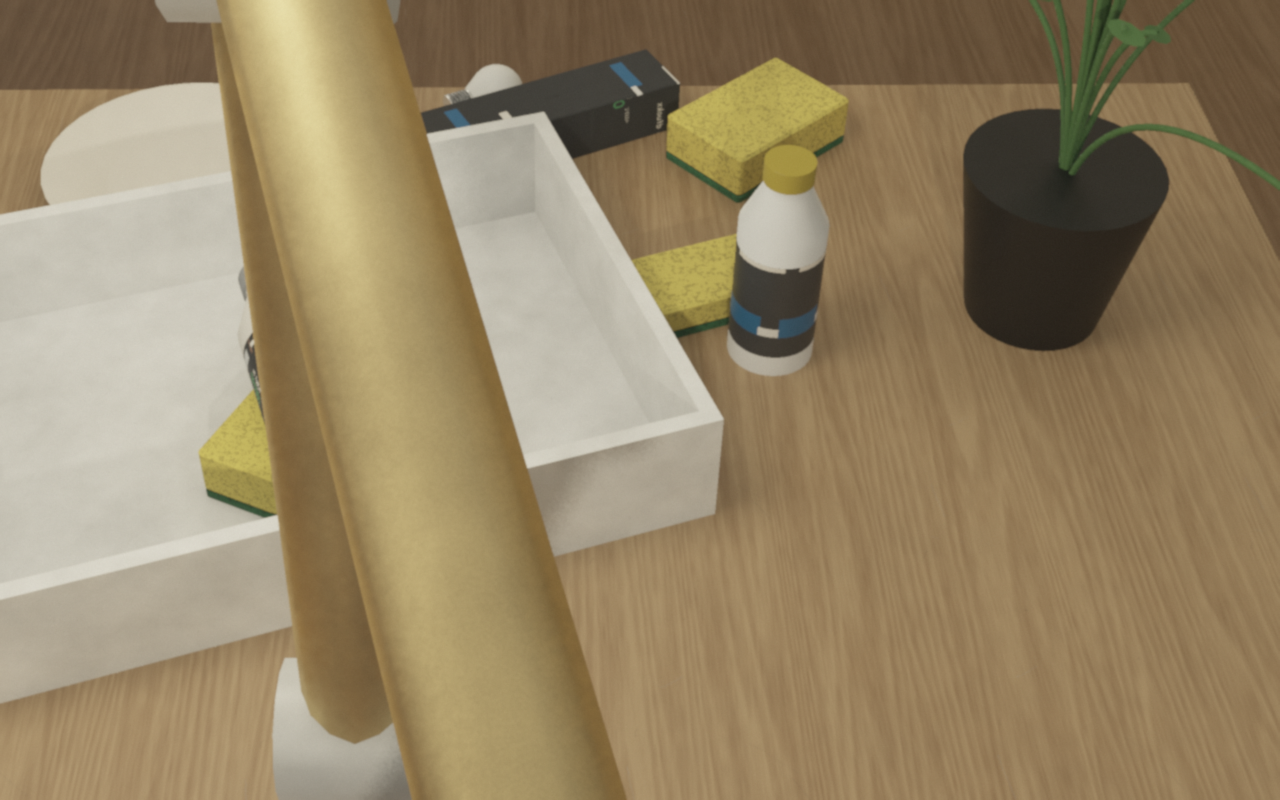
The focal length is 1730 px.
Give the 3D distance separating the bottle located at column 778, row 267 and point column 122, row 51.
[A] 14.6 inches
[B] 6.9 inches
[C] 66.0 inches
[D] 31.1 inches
[C]
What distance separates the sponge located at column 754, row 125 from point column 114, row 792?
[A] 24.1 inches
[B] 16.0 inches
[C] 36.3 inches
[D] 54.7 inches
[A]
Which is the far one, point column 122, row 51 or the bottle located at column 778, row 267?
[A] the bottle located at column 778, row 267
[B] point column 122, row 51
[B]
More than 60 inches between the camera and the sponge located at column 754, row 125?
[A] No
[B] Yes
[A]
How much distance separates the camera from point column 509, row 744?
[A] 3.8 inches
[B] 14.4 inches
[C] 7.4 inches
[B]
